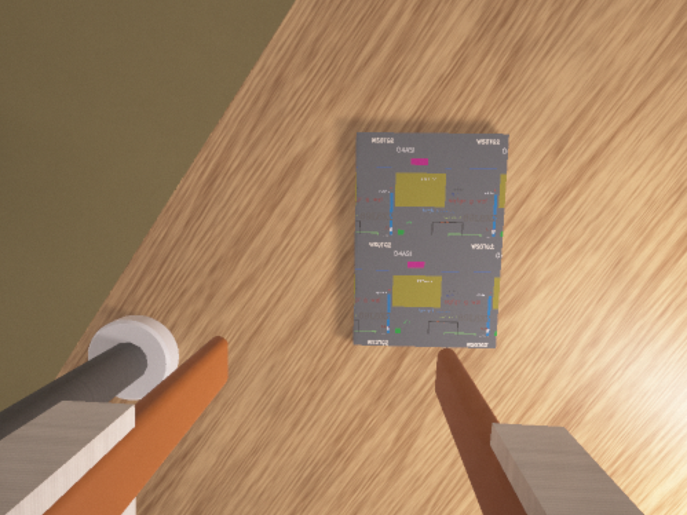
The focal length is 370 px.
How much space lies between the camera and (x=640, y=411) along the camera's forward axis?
1.289 ft

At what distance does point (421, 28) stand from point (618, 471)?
524 millimetres

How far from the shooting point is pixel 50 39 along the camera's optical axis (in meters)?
1.32

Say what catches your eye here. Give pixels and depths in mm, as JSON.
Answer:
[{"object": "book", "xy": [428, 238], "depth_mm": 374}]

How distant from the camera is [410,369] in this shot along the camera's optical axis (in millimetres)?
406

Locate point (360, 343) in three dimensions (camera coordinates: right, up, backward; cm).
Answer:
(2.0, -9.1, -39.7)

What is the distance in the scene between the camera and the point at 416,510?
431 mm

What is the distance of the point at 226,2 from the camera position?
1250mm

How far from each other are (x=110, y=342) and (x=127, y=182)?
1159mm

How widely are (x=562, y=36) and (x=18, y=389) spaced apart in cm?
202.9

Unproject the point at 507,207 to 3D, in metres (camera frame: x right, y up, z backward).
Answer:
(0.172, 0.053, -0.372)

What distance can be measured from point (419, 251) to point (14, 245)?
5.507 feet

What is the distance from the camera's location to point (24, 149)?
138.4 cm

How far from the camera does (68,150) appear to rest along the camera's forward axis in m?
1.37

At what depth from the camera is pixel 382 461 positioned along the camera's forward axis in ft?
1.40
